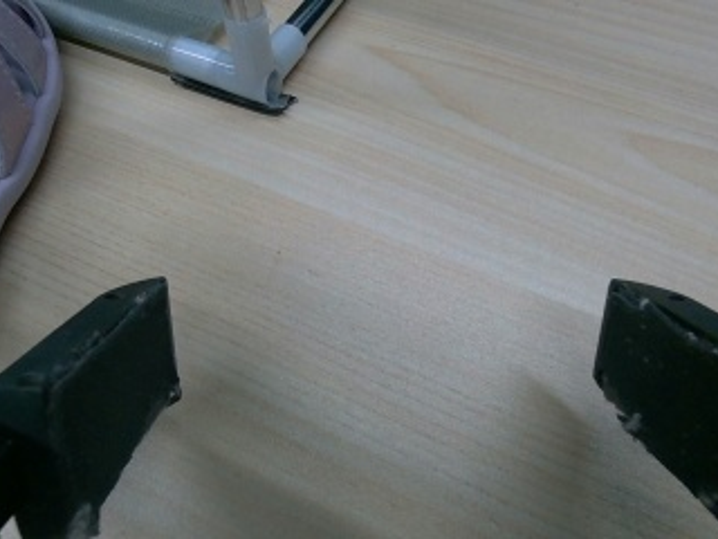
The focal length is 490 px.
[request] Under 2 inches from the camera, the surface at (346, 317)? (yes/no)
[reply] No
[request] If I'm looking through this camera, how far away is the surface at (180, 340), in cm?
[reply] Approximately 11.1 centimeters
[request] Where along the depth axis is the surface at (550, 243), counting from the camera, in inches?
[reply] Approximately 5.1 inches
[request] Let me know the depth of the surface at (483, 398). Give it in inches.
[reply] Approximately 4.3 inches
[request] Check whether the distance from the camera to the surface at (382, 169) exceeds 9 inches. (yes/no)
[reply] No
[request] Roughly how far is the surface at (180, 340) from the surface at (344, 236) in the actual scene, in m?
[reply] Approximately 0.048 meters
